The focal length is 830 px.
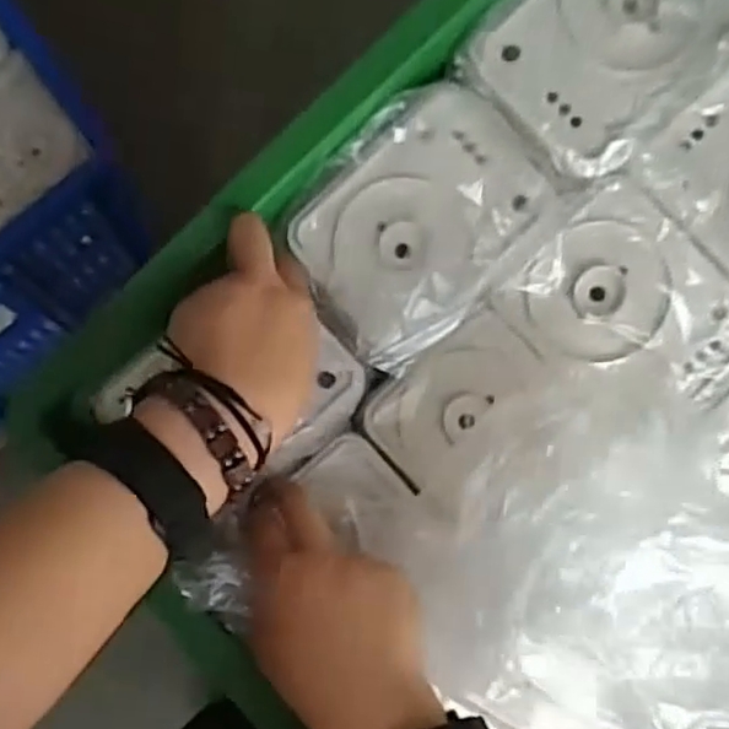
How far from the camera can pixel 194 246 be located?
1.408ft

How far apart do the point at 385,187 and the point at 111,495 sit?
9.08 inches

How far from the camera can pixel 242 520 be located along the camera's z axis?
0.40m

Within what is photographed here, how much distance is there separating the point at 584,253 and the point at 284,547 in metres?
0.23

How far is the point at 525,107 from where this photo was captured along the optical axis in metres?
0.48

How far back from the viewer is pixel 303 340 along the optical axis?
40.0cm

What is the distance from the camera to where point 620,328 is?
47.5cm

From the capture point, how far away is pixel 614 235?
480mm

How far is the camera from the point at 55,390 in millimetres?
413

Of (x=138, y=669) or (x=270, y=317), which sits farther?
(x=138, y=669)

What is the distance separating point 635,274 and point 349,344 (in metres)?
0.16

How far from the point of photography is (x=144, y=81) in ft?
4.66

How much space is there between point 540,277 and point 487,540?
0.520ft

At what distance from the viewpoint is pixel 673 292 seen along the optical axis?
47.5 cm

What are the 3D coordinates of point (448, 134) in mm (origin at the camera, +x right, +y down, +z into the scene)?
(40, -116, 477)

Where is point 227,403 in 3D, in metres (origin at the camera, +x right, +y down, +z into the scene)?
(-0.060, 0.018, 0.350)

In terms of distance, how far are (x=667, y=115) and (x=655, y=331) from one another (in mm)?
108

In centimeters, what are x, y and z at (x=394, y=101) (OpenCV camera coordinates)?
(1.1, -13.1, 46.5)

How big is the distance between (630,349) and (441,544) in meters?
0.15
